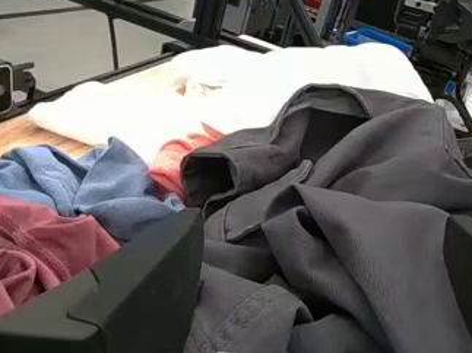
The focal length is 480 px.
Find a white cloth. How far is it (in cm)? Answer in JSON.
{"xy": [227, 85], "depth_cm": 56.5}
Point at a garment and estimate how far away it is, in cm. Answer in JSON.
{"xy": [165, 169], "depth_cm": 35.9}
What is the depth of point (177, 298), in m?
0.086
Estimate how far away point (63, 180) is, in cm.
31.4
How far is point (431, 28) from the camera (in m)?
0.552
